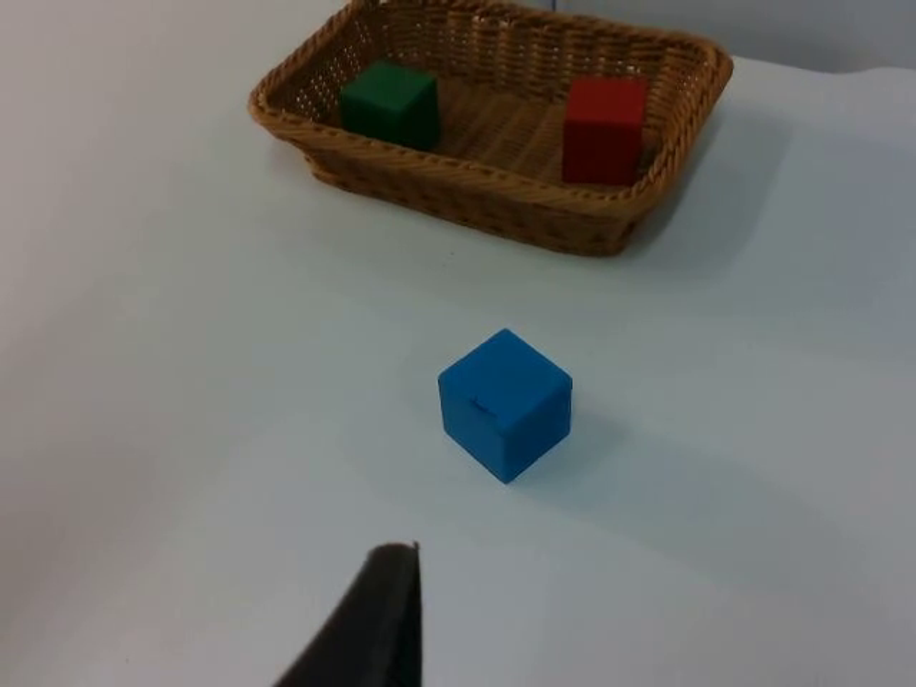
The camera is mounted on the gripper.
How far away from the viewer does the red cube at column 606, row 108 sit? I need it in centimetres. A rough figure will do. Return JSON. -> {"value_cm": 56}
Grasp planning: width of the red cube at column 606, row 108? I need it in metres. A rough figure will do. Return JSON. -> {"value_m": 0.05}
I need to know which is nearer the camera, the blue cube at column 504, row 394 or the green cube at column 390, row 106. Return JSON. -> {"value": "blue cube"}
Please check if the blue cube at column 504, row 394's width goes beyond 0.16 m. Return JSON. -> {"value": false}
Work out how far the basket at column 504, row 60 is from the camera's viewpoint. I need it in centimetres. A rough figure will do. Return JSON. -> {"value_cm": 66}
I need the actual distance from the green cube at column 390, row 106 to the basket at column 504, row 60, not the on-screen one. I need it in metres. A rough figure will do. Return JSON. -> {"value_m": 0.13}
